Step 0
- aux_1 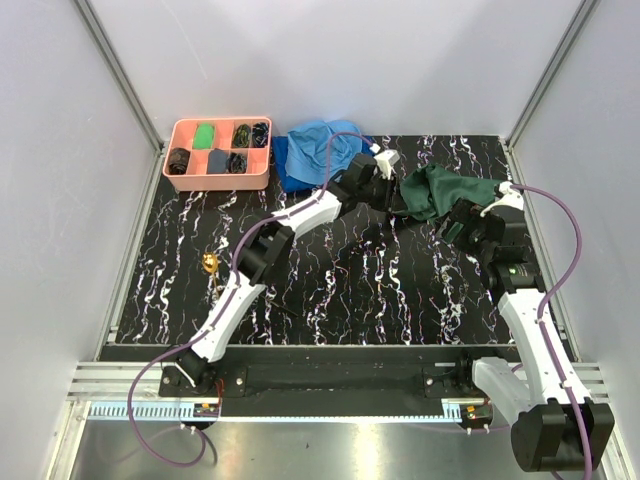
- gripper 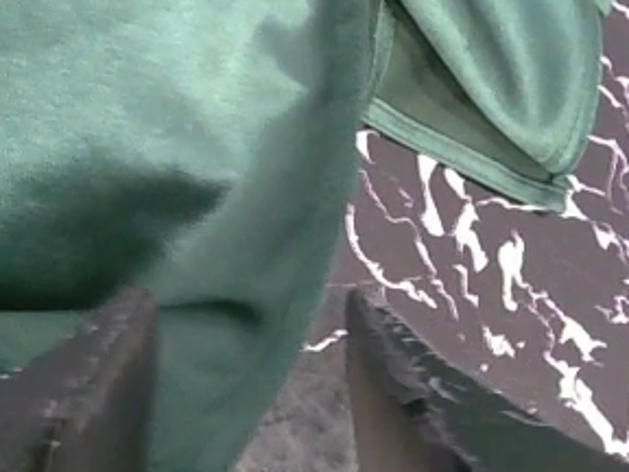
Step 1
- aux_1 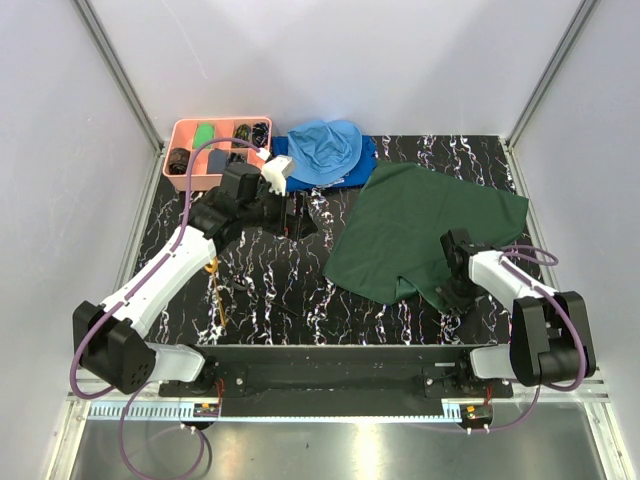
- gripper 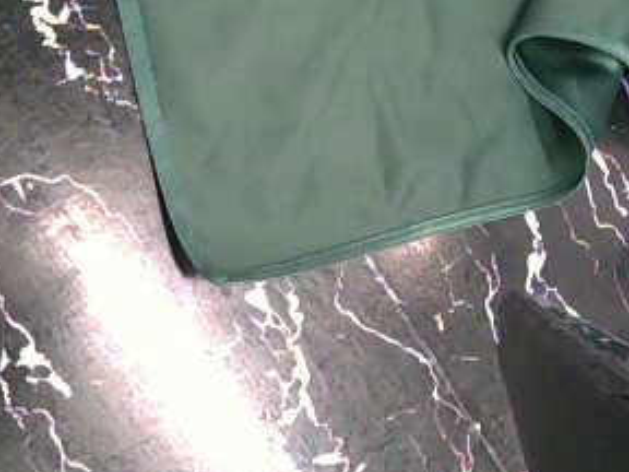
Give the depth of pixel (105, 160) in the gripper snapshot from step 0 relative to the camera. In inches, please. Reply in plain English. Somewhere near 6.3 inches.
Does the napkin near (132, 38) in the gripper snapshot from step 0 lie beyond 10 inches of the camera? no
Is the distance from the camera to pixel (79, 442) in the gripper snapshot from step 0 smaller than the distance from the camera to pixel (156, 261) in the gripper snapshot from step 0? yes
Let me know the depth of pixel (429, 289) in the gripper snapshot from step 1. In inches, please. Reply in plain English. Roughly 16.1 inches from the viewpoint.
